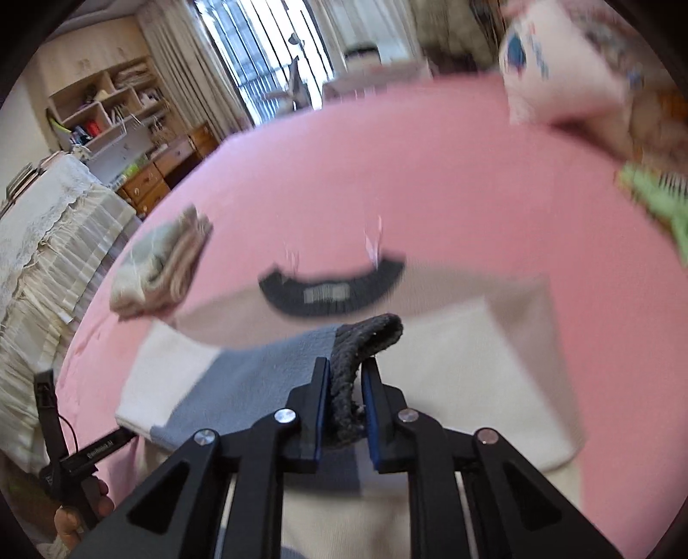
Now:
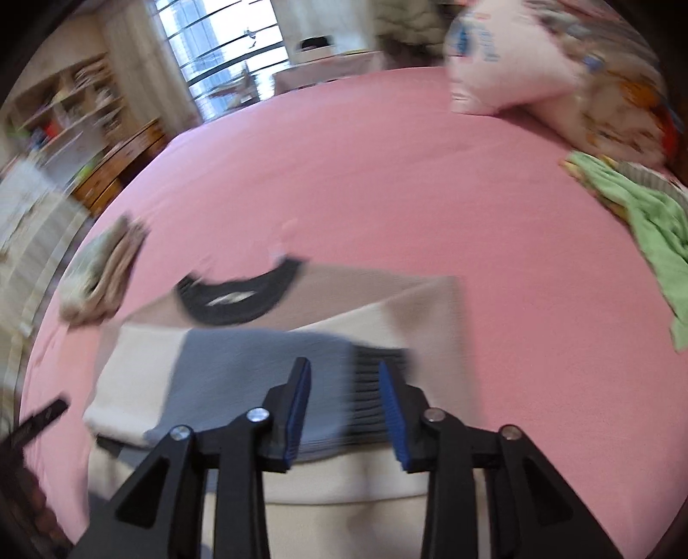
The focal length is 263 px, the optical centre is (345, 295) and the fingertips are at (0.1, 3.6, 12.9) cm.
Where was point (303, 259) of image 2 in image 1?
[400, 256]
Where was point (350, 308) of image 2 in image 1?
[453, 304]
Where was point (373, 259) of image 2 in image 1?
[466, 261]
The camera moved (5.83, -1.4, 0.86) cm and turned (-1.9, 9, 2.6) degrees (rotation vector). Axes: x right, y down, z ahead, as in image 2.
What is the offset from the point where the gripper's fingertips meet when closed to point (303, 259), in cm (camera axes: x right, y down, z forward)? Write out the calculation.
Match in image 1: (400, 256)
Lens distortion: small
With the camera's turn undone = (400, 256) rotated by (1.9, -9, -2.6) degrees = (356, 246)
Shift in x = 356 - 303 = 53 px
Pixels from centre = 356 - 345 = 11 px
Depth = (focal length × move right - pixels from centre × move ahead) / shift = (263 × 5.83 - 11 × 0.86) / 53 = (1533.29 - 9.46) / 53 = 1523.83 / 53 = 28.8 cm
Right of the camera = (x - centre x) × depth / focal length = (303 - 345) × 28.8 / 263 = -4.6 cm
Down from the camera = (y - centre y) × depth / focal length = (259 - 295) × 28.8 / 263 = -3.9 cm
From the fingertips = (right, down, depth) - fingertips = (-4.6, -3.9, 28.8) - (0.1, 3.6, 12.9) = (-4.7, -7.5, 15.9) cm
Between the fingers? no
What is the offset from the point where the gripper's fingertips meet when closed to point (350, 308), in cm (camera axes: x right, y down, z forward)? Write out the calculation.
Match in image 1: (453, 304)
Lens distortion: too large to triangulate
Estimated depth ≈ 23.4 cm
Right of the camera = (x - centre x) × depth / focal length = (350 - 345) × 23.4 / 263 = 0.4 cm
Down from the camera = (y - centre y) × depth / focal length = (308 - 295) × 23.4 / 263 = 1.2 cm
From the fingertips = (right, down, depth) - fingertips = (0.4, 1.2, 23.4) - (0.1, 3.6, 12.9) = (0.3, -2.4, 10.5) cm
Between the fingers? no
